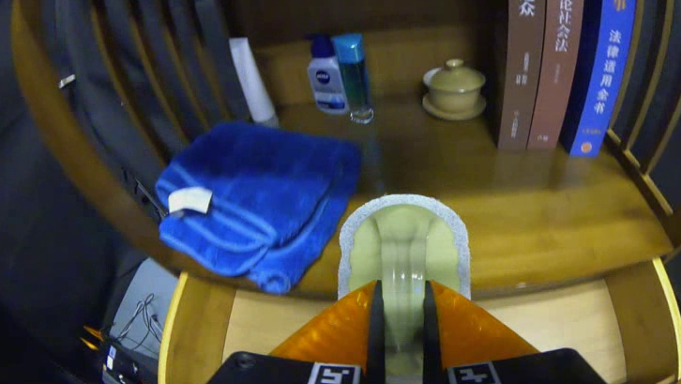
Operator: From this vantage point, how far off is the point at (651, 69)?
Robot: roughly 0.153 m
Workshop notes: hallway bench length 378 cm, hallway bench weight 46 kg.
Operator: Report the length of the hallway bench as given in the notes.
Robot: The hallway bench is 378 cm long.
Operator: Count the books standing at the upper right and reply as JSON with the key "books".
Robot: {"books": 3}
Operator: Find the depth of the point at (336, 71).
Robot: roughly 0.385 m
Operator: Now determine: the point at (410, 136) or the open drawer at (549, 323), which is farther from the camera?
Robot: the point at (410, 136)
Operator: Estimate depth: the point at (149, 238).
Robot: roughly 0.282 m
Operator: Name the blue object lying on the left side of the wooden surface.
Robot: It is a folded blue towel.
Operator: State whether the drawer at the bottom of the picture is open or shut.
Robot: The drawer is open.
